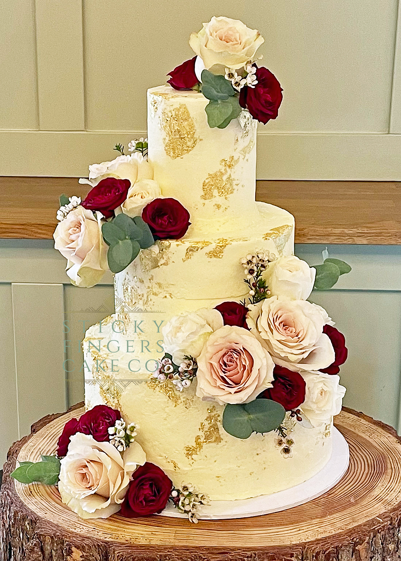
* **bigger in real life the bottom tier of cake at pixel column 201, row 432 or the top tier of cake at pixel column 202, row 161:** The bottom tier of cake.
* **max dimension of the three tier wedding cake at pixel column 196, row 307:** 46.4 cm.
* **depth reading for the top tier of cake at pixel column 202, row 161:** 106.5 cm.
